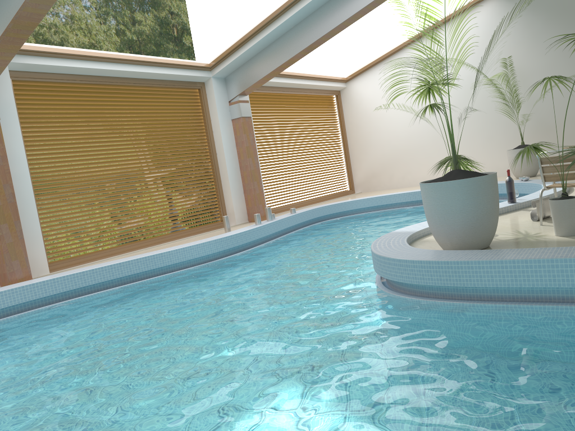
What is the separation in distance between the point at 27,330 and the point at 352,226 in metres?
5.79

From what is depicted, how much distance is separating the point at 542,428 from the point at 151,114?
8.71m

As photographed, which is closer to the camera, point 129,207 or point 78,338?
point 78,338

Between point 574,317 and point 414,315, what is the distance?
102 centimetres

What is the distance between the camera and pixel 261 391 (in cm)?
279

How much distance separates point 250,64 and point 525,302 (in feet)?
25.2

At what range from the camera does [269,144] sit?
39.6 feet

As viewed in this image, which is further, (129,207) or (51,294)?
(129,207)

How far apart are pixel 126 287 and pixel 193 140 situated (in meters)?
4.25

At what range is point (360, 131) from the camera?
14.2 m

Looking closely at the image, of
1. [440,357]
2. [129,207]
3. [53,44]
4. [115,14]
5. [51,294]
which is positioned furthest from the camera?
[115,14]

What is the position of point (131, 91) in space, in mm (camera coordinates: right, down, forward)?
(-2853, -2277, 9116)

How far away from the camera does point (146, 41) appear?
19.8 meters

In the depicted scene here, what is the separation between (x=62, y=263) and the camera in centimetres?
760

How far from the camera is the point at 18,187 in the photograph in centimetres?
695

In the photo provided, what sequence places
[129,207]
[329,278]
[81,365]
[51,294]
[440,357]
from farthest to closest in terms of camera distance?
[129,207] → [51,294] → [329,278] → [81,365] → [440,357]

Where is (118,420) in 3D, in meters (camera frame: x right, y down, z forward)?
(-0.92, 1.12, 2.71)

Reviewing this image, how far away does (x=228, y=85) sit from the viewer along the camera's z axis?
406 inches

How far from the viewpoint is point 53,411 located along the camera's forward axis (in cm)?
297

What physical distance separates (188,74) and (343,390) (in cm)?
813

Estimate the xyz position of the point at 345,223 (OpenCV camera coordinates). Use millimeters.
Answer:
(1165, 152, 9986)

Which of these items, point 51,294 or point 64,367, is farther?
point 51,294

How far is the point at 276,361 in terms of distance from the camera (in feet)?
10.5
